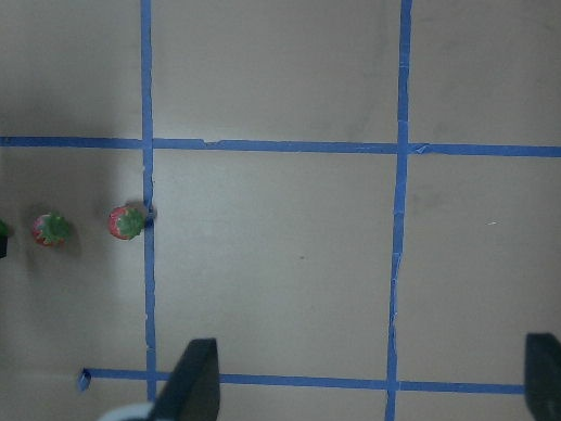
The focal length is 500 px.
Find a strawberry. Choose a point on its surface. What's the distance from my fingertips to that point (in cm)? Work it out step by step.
Where the fingertips would meet: at (368, 348), depth ≈ 16.0 cm
Strawberry: at (127, 221), depth ≈ 46.1 cm
Forward = object depth − fingertip depth = 46.1 − 16.0 = 30.1 cm
Right of the fingertips ≈ -19.8 cm
Down from the fingertips ≈ -0.7 cm
Straight-line distance = √(forward² + right² + down²) = √(30.1² + (-19.8)² + (-0.7)²) = 36.0 cm
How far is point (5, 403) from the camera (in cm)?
51.6
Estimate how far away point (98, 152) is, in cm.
48.5
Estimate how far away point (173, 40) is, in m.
0.47
